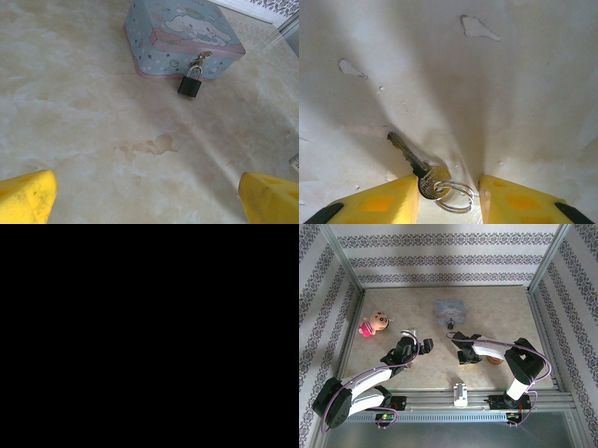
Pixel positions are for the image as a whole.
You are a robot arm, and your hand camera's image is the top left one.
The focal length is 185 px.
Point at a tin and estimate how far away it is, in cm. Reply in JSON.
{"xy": [154, 44], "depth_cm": 23.5}
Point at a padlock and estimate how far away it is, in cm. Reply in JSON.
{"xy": [190, 85], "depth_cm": 28.8}
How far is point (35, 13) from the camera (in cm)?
26.6
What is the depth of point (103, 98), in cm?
24.2
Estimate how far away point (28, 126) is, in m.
0.190
